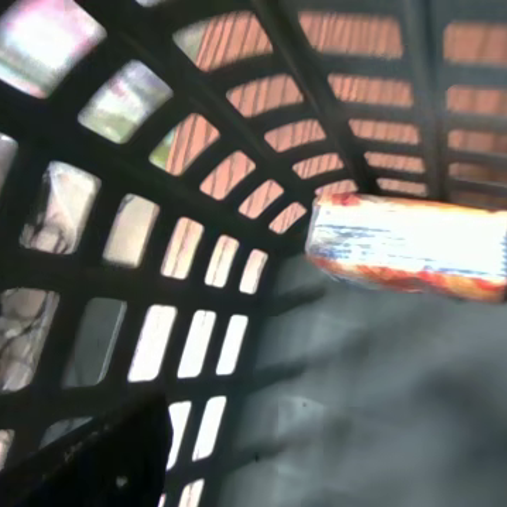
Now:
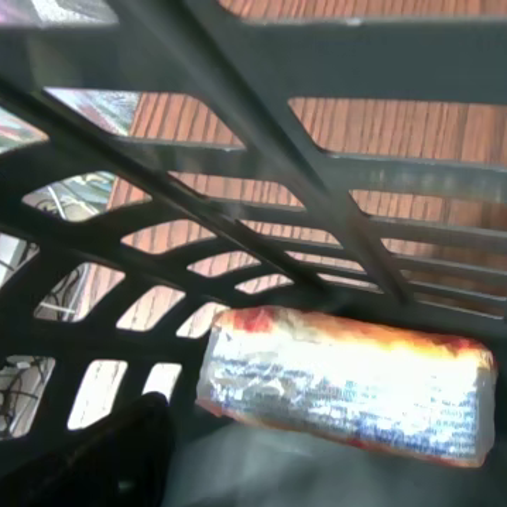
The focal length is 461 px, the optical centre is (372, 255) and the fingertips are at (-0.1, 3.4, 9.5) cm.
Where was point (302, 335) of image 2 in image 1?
[383, 207]
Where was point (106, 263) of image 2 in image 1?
[249, 154]
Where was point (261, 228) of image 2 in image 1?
[361, 128]
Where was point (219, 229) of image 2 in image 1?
[331, 129]
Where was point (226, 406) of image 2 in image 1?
[330, 256]
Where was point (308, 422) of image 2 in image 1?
[391, 262]
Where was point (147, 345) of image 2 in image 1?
[252, 231]
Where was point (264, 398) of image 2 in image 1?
[359, 248]
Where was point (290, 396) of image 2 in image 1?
[377, 245]
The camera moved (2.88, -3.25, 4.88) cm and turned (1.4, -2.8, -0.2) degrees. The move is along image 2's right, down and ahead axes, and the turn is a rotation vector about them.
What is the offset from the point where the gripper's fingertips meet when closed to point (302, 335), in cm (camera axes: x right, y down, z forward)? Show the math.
Same point in image 1: (383, 207)
Lens distortion: small
With the camera's turn undone = (383, 207) rotated by (-1.4, 2.8, 0.2) degrees = (406, 218)
Parallax in y = 218 - 335 = -117 px
Pixels from centre = 218 - 255 = -37 px
Depth = (focal length * move down - pixels from centre * move ahead) / parallax = (461 * (-3.25) - (-37) * 4.88) / (-117) = (-1498.25 - (-180.56)) / (-117) = -1317.69 / (-117) = 11.3 cm
Right of the camera = (x - centre x) * depth / focal length = (302 - 372) * 11.3 / 461 = -1.7 cm
Down from the camera = (y - centre y) * depth / focal length = (335 - 255) * 11.3 / 461 = 2.0 cm
From the fingertips = (right, down, depth) - fingertips = (-1.7, 2.0, 11.3) - (-0.1, 3.4, 9.5) = (-1.6, -1.4, 1.8) cm
Is that point where the fingertips would close? no
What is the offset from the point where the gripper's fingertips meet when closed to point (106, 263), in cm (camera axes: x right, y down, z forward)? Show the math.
Same point in image 1: (249, 154)
Lens distortion: small
With the camera's turn undone = (249, 154) rotated by (-1.4, 2.8, 0.2) degrees = (274, 166)
Parallax in x = 274 - 106 = 168 px
Pixels from centre = 274 - 372 = -98 px
Depth = (focal length * move right - pixels from centre * move ahead) / parallax = (461 * 2.88 - (-98) * 4.88) / 168 = (1327.68 - (-478.24)) / 168 = 1805.92 / 168 = 10.7 cm
Right of the camera = (x - centre x) * depth / focal length = (106 - 372) * 10.7 / 461 = -6.2 cm
Down from the camera = (y - centre y) * depth / focal length = (263 - 255) * 10.7 / 461 = 0.2 cm
From the fingertips = (right, down, depth) - fingertips = (-6.2, 0.2, 10.7) - (-0.1, 3.4, 9.5) = (-6.1, -3.2, 1.2) cm
Is that point where the fingertips would close? no
